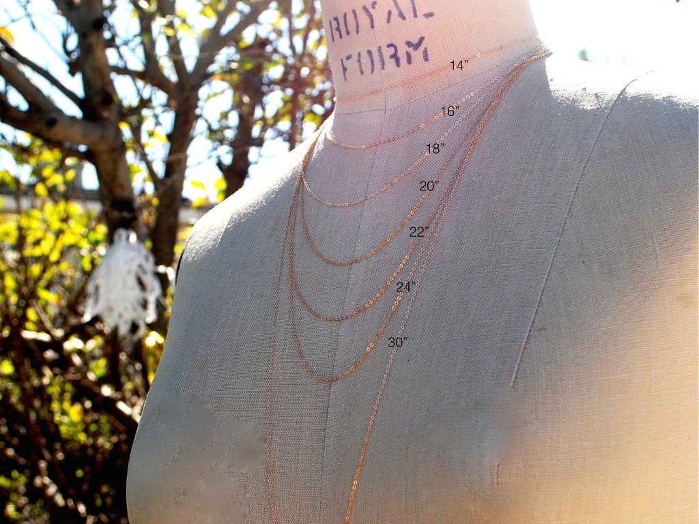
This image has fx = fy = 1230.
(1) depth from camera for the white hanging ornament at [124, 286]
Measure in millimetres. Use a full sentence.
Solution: The range from the camera to the white hanging ornament at [124, 286] is 2877 mm.
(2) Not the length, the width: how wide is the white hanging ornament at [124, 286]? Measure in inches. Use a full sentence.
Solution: Side to side, the width of the white hanging ornament at [124, 286] is about 6.7 in.
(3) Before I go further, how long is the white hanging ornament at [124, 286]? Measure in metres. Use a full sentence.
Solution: The true length of the white hanging ornament at [124, 286], not its pixel size, is 0.250 m.
